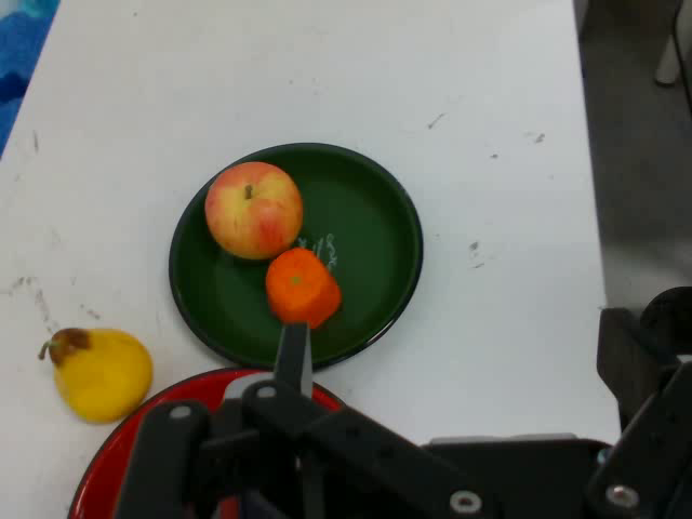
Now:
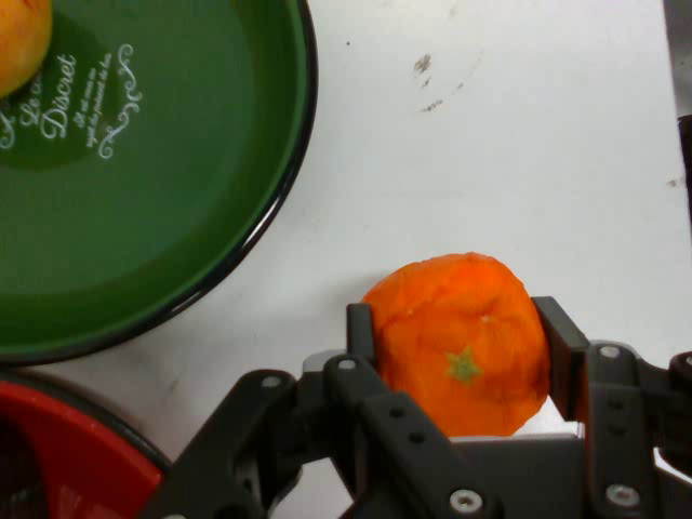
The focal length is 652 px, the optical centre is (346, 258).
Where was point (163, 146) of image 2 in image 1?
[347, 280]
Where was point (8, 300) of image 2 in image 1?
[274, 348]
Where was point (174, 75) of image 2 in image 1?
[353, 248]
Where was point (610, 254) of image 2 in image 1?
[568, 340]
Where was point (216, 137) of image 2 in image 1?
[373, 277]
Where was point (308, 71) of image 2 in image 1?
[420, 248]
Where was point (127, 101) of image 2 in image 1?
[330, 259]
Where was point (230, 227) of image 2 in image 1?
[382, 316]
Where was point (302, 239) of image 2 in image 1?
[413, 326]
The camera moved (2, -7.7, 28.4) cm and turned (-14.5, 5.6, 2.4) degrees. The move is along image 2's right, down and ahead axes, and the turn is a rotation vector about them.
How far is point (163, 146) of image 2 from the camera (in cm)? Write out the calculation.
In image 1: (347, 280)
Lens distortion: small
Corrected for the turn = (347, 280) rotated by (14.5, -5.6, -2.4) degrees = (279, 114)
Shift in x = 279 − 163 = 116 px
Pixels from centre = 279 − 346 = -67 px
Depth = (focal length × move right − pixels from centre × move ahead) / shift = (652 × 2 − (-67) × 28.4) / 116 = (1304 − (-1902.8)) / 116 = 3206.8 / 116 = 27.6 cm
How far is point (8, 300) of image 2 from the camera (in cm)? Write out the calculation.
In image 1: (274, 348)
Lens distortion: small
Corrected for the turn = (274, 348) rotated by (14.5, -5.6, -2.4) degrees = (209, 186)
Shift in x = 209 − 8 = 201 px
Pixels from centre = 209 − 346 = -137 px
Depth = (focal length × move right − pixels from centre × move ahead) / shift = (652 × 2 − (-137) × 28.4) / 201 = (1304 − (-3890.8)) / 201 = 5194.8 / 201 = 25.8 cm
